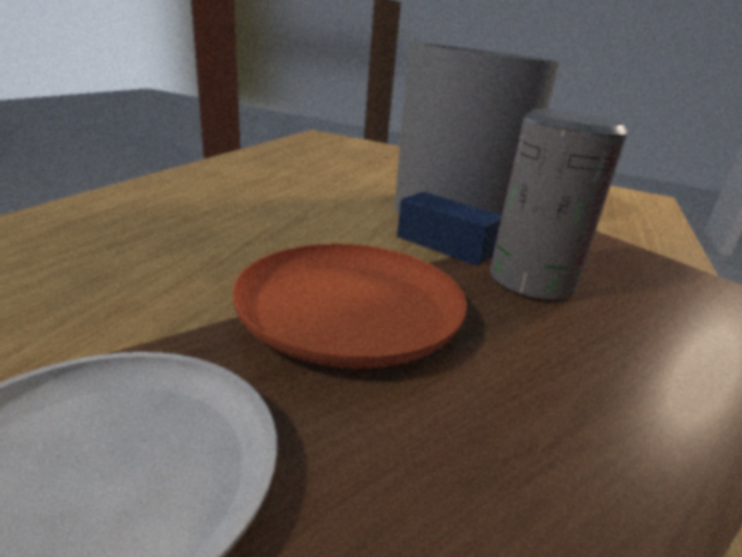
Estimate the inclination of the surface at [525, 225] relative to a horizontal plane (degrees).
90
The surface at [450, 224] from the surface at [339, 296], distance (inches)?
4.9
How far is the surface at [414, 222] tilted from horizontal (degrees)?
90
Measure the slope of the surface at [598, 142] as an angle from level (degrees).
89
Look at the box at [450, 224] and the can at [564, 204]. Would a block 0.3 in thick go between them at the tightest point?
yes
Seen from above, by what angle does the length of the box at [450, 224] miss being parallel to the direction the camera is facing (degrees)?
55
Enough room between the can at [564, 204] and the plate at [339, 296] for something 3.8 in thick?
no
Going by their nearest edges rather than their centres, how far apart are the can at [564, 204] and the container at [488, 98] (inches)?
2.3
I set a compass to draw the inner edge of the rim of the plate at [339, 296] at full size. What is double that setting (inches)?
5.4
